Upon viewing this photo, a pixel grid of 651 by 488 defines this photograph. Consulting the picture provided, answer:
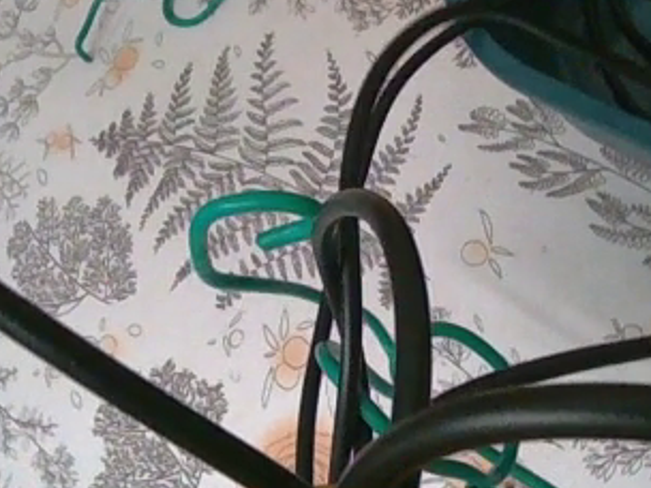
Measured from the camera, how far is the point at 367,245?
0.887 ft

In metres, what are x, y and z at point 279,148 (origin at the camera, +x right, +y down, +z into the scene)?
(-0.016, -0.034, 0.298)

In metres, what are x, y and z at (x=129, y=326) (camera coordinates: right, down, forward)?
(-0.072, 0.030, 0.310)

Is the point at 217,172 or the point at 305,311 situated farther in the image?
the point at 217,172

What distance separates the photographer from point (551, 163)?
0.248m

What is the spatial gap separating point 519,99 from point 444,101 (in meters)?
0.025

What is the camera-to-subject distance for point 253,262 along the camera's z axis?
290mm

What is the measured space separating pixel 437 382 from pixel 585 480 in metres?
0.050

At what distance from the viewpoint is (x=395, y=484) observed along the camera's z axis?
0.216 ft

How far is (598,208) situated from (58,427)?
20.7 cm

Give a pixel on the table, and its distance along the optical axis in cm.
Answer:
[46, 110], 36.5 cm

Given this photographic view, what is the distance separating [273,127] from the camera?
303 mm

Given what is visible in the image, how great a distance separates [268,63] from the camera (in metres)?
0.311

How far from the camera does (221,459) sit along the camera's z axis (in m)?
0.076

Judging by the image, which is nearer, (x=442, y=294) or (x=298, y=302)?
(x=442, y=294)

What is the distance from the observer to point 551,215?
244mm

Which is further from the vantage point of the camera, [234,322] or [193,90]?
[193,90]

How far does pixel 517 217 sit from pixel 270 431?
0.339 ft
